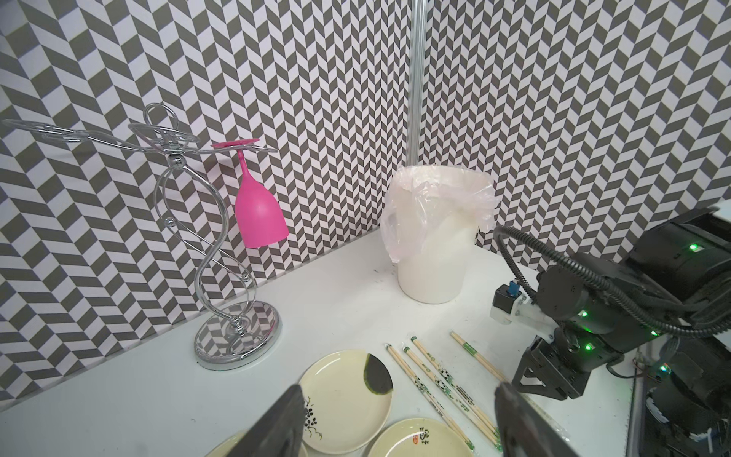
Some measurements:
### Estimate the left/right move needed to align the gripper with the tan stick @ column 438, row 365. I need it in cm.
right by 9 cm

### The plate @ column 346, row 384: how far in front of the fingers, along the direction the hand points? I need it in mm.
211 mm

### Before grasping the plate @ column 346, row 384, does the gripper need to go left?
yes

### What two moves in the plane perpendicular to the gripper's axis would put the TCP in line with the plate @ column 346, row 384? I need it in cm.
left by 7 cm; down by 29 cm

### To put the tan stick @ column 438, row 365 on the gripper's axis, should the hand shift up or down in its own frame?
down

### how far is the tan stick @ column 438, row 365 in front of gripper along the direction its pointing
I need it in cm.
25 cm

